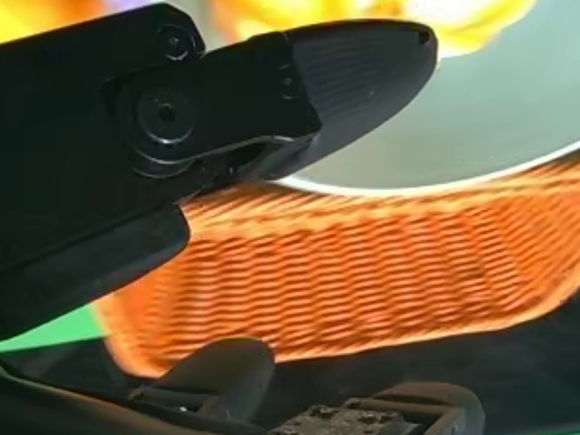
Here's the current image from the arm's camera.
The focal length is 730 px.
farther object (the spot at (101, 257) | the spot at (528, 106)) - the spot at (528, 106)
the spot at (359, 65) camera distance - 100 mm
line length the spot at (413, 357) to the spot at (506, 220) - 475 mm
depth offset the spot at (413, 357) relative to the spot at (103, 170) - 852 mm
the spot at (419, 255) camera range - 481 mm
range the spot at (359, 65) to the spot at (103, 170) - 39 mm
